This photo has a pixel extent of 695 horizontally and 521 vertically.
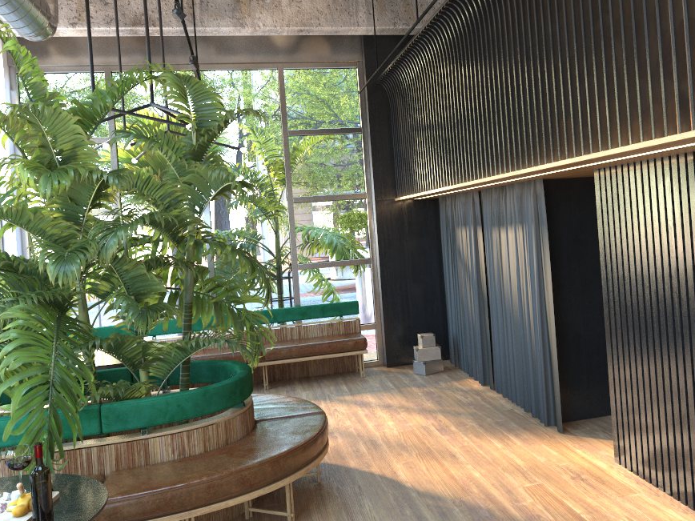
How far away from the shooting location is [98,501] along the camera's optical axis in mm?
2994

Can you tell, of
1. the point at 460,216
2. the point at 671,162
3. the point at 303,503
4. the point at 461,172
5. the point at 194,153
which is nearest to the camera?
the point at 671,162

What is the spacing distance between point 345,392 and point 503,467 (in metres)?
2.94

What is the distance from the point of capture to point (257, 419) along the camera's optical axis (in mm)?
5093

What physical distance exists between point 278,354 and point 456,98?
363 cm

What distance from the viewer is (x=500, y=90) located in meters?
4.96

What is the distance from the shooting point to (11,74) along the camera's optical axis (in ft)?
26.9

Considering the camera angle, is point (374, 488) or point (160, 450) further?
point (374, 488)

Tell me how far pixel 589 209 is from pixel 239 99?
15.1ft

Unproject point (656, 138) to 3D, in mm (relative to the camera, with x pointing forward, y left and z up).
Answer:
(3090, -1404, 553)

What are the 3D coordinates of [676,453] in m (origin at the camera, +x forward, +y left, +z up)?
(4.04, -1.93, -1.13)

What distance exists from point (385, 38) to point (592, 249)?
4168 mm

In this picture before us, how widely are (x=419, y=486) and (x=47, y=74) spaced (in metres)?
6.33

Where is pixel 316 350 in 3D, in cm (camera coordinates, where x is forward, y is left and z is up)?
(817, 33, -101)

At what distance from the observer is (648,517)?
3.92 m

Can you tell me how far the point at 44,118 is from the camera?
15.2 feet

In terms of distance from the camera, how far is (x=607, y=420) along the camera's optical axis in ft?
18.8

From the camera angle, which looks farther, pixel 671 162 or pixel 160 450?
pixel 160 450

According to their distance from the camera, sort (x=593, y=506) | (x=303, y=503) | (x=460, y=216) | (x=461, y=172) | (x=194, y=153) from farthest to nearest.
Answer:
(x=460, y=216)
(x=461, y=172)
(x=194, y=153)
(x=303, y=503)
(x=593, y=506)

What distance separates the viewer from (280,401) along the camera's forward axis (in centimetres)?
555

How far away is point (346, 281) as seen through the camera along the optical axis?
8879 millimetres

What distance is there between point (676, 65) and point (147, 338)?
7.01 m

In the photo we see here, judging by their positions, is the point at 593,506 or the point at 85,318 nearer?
the point at 593,506
